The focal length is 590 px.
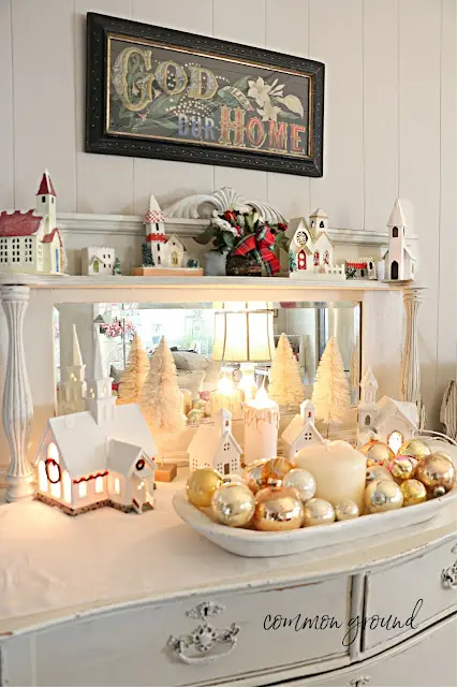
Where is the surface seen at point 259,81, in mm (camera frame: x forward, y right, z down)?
(1616, 84, -721)

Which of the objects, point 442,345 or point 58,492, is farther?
point 442,345

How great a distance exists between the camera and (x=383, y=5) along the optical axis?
1.81 m

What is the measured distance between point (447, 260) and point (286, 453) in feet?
2.99

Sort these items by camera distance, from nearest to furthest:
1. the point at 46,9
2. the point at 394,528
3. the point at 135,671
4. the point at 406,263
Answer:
the point at 135,671
the point at 394,528
the point at 46,9
the point at 406,263

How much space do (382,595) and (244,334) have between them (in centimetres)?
75

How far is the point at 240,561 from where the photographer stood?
1.02 metres

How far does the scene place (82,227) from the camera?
142cm

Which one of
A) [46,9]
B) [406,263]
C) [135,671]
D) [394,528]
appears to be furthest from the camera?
[406,263]

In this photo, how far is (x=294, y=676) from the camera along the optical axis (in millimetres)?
1010

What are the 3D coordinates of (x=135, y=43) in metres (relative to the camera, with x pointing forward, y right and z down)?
(1.46, -0.23, -0.74)

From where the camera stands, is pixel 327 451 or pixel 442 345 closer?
pixel 327 451

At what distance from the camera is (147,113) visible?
1.49 m

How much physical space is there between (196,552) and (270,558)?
133 mm

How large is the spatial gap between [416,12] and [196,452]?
155cm

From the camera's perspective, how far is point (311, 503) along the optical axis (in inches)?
42.2

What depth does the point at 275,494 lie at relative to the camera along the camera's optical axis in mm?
1055

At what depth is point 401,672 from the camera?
113 cm

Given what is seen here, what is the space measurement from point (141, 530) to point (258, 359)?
627mm

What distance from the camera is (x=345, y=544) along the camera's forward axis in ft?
3.54

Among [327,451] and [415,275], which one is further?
[415,275]

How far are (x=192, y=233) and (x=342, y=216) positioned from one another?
49 centimetres

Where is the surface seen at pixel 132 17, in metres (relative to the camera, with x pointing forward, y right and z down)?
(1.47, -0.24, -0.81)
